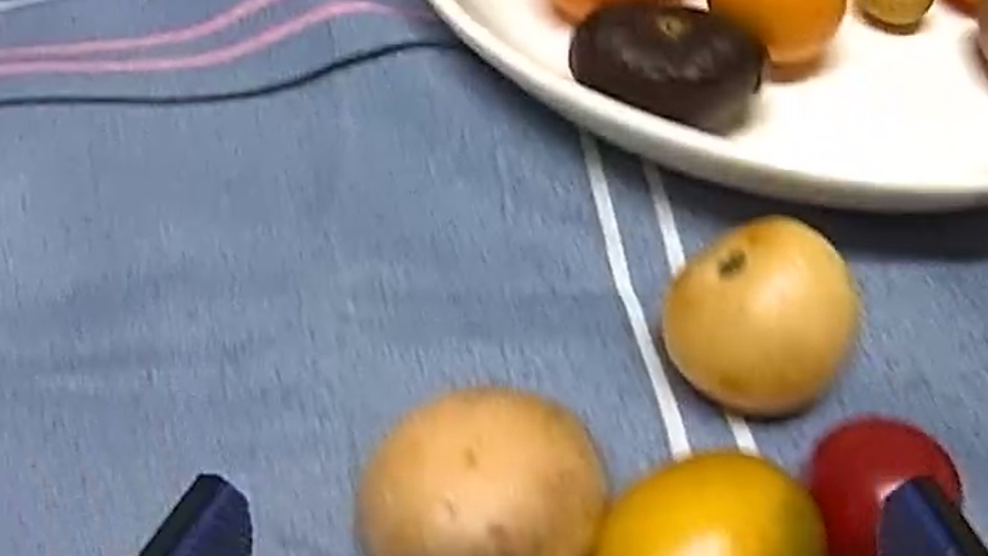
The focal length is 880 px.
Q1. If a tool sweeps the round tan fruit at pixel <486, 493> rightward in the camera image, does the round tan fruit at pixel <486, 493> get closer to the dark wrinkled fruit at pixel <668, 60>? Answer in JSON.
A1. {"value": "yes"}

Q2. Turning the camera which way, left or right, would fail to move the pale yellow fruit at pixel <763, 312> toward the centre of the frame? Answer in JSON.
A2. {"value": "left"}

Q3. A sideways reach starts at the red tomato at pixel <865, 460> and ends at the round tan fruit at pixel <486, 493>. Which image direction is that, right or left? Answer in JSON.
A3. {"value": "left"}

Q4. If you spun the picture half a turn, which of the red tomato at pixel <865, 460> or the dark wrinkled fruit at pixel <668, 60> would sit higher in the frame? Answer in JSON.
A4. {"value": "the red tomato"}

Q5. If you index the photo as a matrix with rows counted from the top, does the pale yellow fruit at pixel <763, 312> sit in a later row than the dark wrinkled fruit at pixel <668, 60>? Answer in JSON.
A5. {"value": "yes"}

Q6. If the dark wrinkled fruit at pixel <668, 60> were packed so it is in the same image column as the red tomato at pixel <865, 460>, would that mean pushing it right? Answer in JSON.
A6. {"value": "yes"}

